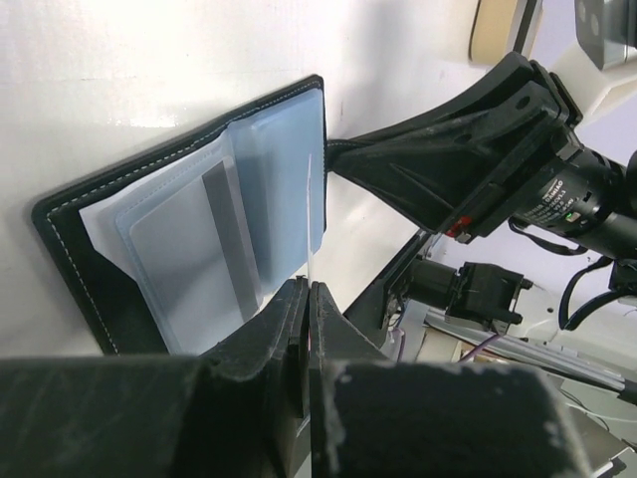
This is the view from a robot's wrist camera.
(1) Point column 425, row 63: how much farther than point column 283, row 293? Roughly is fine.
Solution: Subtracting the depth of point column 283, row 293 from that of point column 425, row 63 gives 0.24 metres.
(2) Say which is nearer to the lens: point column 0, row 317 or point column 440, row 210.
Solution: Of point column 0, row 317 and point column 440, row 210, the camera is closer to point column 0, row 317.
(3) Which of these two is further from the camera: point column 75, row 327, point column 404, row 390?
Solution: Between point column 75, row 327 and point column 404, row 390, the greater distance from the camera belongs to point column 75, row 327.
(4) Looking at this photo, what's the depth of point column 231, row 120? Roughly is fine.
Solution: The camera is separated from point column 231, row 120 by 0.17 metres.
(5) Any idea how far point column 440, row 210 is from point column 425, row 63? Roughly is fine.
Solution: The real-world distance between point column 440, row 210 and point column 425, row 63 is approximately 0.19 metres.
